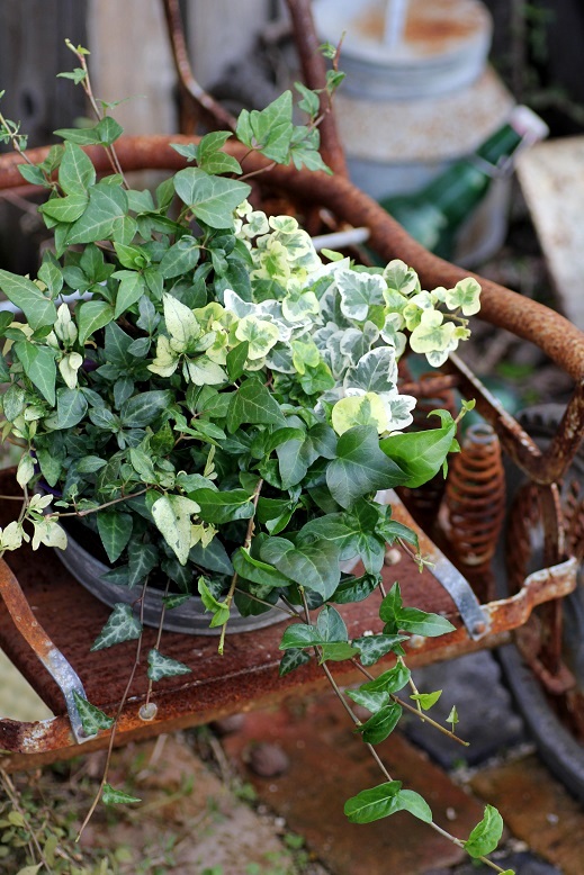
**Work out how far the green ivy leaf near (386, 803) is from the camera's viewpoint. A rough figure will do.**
4 feet.

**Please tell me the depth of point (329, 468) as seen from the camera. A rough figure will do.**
4 feet.

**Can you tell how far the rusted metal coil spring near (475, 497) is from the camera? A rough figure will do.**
5 feet.

